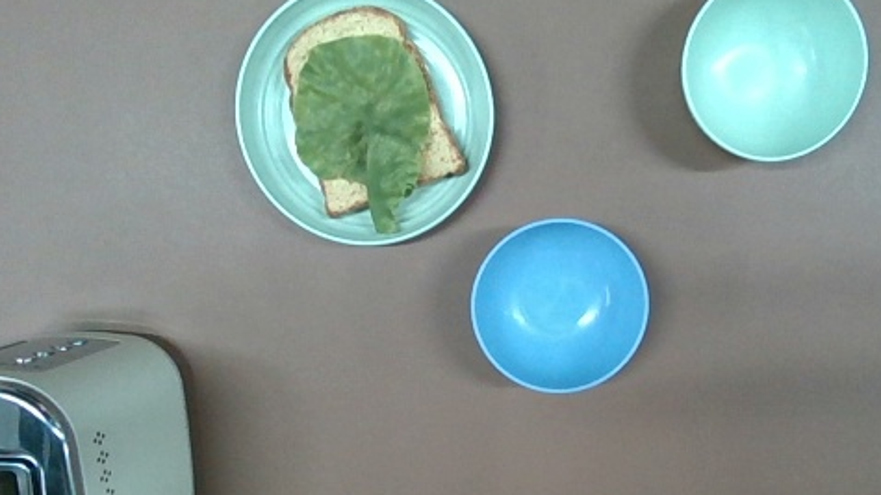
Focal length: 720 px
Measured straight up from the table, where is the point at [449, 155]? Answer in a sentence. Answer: It's 2.4cm up.
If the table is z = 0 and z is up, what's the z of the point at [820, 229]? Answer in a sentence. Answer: Its height is 0.0cm.
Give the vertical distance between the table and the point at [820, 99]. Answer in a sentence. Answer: Its height is 2.6cm.
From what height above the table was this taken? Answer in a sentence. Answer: The camera is at 60.0cm.
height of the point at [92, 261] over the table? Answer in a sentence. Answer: Its height is 0.0cm.
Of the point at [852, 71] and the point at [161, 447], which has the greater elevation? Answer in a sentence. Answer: The point at [161, 447] is higher.
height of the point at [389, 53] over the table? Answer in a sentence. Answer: Its height is 3.0cm.
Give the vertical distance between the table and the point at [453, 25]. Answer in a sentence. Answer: It's 2.3cm up.
